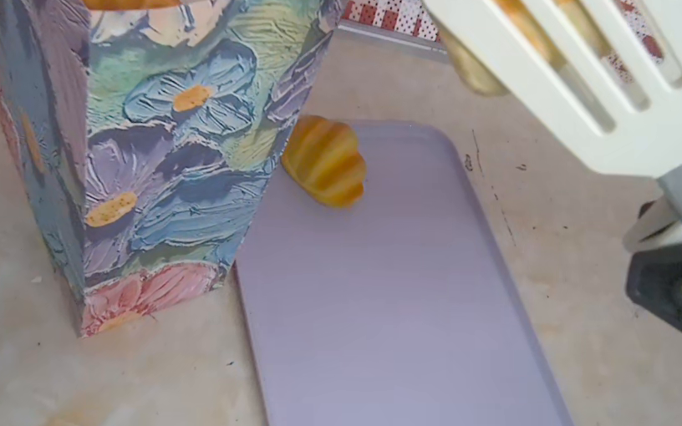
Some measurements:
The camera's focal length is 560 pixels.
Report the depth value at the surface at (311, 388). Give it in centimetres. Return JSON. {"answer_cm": 42.4}
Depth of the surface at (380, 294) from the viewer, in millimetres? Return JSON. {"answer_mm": 490}
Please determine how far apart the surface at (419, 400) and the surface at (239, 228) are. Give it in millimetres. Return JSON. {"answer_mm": 202}
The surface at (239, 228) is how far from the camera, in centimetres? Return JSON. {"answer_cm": 37.0}
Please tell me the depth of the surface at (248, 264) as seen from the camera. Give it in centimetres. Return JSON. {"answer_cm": 45.6}
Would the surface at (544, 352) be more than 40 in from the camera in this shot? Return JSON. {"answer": false}
